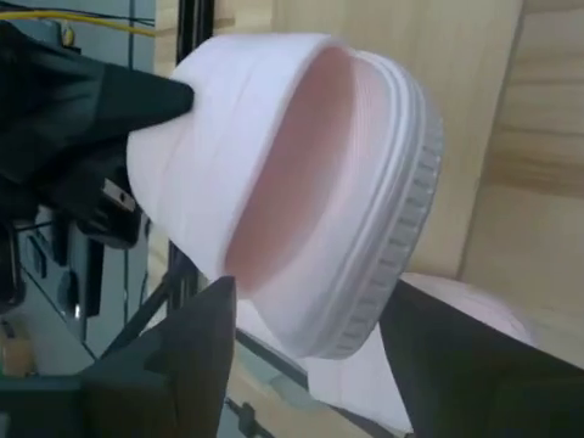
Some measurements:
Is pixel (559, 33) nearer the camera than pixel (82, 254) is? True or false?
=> True
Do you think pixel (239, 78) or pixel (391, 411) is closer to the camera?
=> Pixel (239, 78)
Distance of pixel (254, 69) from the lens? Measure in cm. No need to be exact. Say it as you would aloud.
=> Thirteen centimetres
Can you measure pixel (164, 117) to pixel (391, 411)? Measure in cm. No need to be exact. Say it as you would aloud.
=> Twenty-one centimetres
